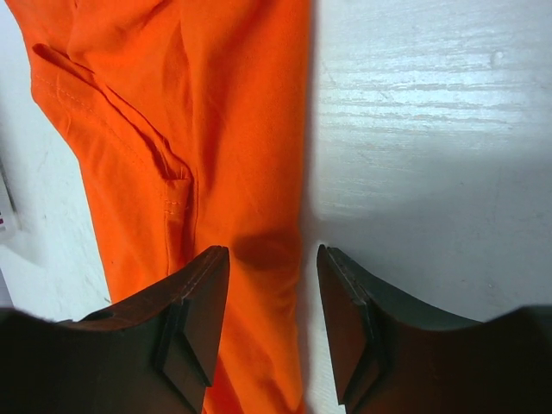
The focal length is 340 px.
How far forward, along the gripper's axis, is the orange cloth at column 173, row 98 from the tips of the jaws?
0.060 meters.
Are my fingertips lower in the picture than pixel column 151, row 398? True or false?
False.
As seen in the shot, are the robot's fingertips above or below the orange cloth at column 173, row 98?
Below.
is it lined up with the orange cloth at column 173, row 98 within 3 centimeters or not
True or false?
False.
